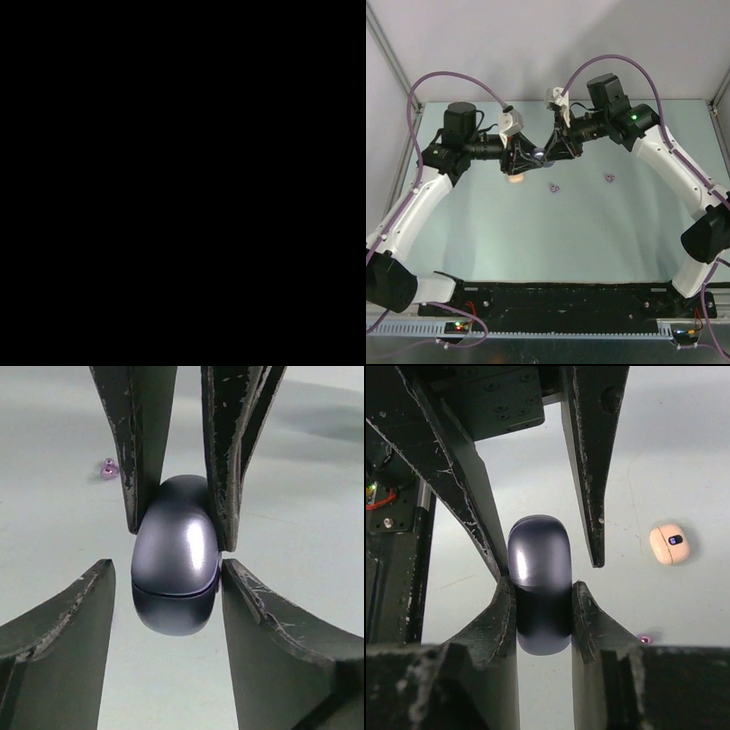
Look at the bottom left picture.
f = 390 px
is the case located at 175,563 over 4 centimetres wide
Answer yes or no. No.
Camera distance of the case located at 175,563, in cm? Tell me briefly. From the viewpoint of this photo, the case located at 175,563 is 11.8 centimetres away.
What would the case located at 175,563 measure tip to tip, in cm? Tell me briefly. The length of the case located at 175,563 is about 5.4 centimetres.
